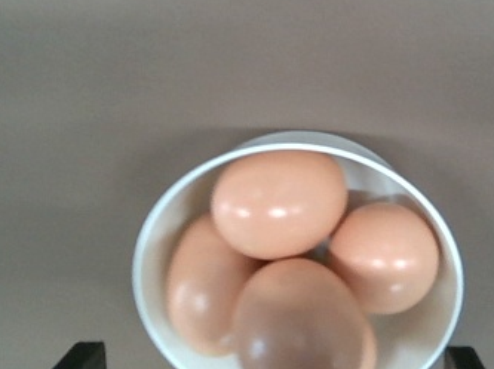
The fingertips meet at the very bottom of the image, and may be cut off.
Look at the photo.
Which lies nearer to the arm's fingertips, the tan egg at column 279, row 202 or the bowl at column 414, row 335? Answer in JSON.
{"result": "tan egg"}
